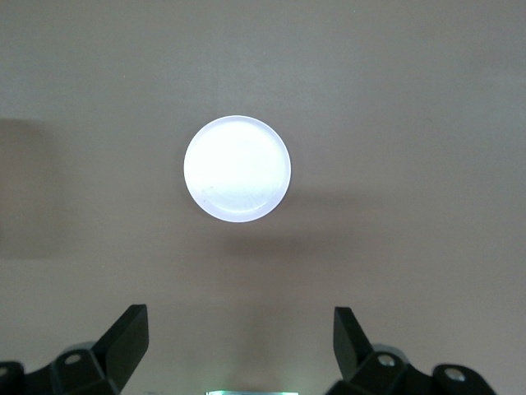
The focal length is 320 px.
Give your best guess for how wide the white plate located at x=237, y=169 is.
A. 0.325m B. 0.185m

B

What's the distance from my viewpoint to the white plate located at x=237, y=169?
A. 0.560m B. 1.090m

A

